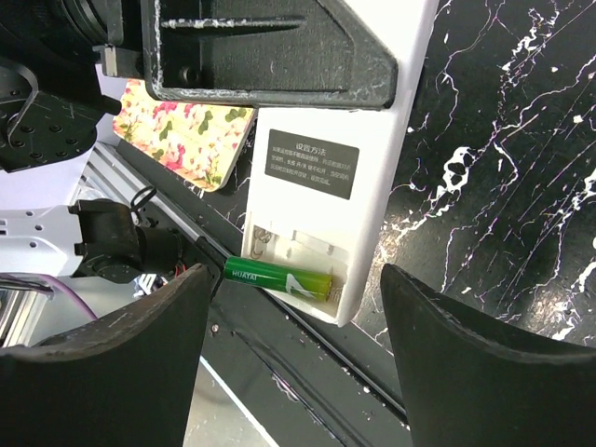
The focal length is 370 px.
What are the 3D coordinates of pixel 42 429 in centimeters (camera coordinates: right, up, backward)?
(-4.0, -3.2, -5.6)

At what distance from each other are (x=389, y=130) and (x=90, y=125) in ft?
0.626

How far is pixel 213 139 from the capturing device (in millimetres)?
503

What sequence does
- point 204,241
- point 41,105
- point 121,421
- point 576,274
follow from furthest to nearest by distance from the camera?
1. point 204,241
2. point 576,274
3. point 41,105
4. point 121,421

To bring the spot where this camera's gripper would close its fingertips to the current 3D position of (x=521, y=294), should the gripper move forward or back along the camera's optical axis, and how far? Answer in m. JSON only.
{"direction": "forward", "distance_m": 0.150}

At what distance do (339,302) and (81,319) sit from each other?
0.656m

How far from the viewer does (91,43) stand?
177mm

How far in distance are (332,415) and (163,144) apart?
1.463 ft

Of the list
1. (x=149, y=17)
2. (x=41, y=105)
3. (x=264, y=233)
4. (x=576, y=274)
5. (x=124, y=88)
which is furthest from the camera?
(x=124, y=88)

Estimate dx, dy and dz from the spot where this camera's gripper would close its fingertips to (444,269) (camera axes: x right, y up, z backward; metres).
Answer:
(0.133, -0.019, -0.184)

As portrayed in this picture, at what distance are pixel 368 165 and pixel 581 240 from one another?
10.31 inches

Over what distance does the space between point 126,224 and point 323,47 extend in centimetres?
38.0

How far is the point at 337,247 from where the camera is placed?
12.8cm

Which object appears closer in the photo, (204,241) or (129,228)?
(129,228)

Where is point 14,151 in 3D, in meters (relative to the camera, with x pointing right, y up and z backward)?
(-0.172, 0.046, -0.216)

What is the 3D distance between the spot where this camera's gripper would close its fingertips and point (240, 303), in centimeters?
31.7

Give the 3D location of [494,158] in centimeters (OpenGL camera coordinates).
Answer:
(17.2, 6.1, -32.1)

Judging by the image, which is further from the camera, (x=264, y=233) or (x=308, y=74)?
(x=264, y=233)

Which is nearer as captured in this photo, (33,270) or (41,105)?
(41,105)

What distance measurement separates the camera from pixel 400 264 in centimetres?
35.4

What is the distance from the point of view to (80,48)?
0.189 m

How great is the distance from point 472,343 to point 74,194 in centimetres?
77.6

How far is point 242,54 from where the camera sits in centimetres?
12.0

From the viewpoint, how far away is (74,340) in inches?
2.96

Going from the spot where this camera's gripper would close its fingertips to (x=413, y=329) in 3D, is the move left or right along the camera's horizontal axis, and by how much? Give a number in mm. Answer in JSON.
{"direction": "right", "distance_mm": 35}

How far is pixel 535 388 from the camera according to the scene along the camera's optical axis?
5.4 centimetres

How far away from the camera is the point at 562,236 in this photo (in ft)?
0.948
